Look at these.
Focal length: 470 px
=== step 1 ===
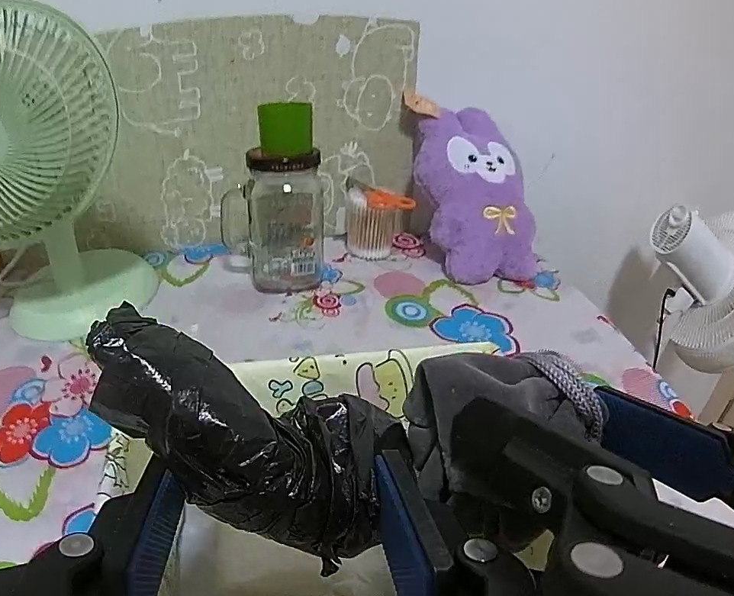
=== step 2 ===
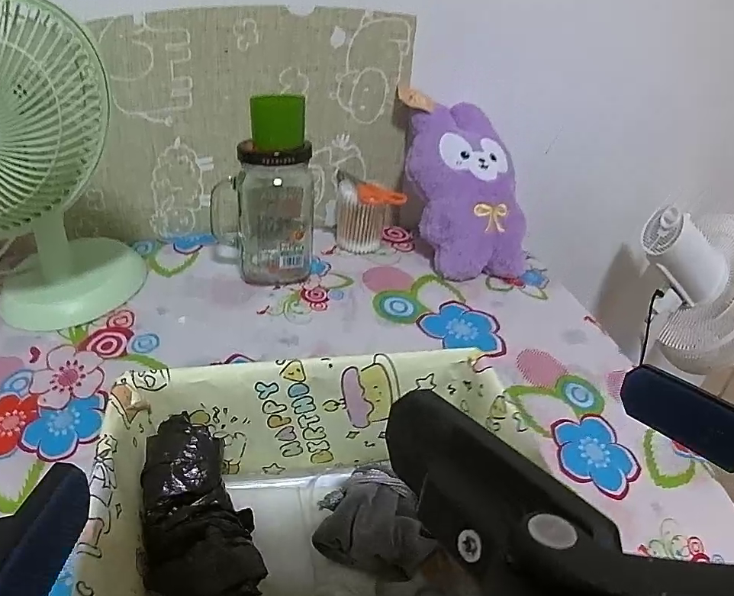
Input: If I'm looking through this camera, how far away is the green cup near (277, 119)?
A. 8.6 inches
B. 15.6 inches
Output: B
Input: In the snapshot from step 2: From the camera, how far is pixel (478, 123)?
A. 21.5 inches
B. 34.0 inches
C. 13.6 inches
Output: A
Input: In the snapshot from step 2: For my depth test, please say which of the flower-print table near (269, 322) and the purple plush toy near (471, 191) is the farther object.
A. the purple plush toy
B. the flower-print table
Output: A
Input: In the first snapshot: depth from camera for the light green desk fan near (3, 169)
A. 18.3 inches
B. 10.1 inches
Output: B
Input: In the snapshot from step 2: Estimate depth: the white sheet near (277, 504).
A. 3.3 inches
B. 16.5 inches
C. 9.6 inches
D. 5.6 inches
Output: C
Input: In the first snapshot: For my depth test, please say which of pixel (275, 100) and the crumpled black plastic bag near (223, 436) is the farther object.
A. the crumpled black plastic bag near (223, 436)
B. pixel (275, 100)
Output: B
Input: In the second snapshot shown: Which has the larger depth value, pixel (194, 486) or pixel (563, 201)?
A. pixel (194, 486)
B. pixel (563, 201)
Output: B
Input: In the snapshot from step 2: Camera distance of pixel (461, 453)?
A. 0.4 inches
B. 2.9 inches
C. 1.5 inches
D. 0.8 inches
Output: B
